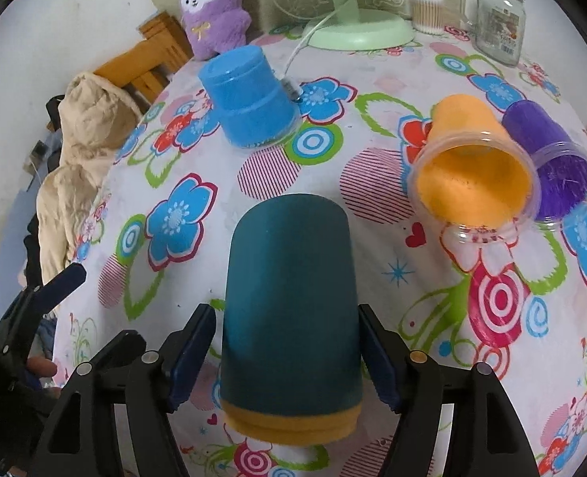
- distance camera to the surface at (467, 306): 4 inches
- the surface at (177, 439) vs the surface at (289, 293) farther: The surface at (177, 439)
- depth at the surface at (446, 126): 4 inches
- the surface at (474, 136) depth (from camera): 3 inches
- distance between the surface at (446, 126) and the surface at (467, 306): 4 inches
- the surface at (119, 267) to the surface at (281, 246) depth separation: 4 inches
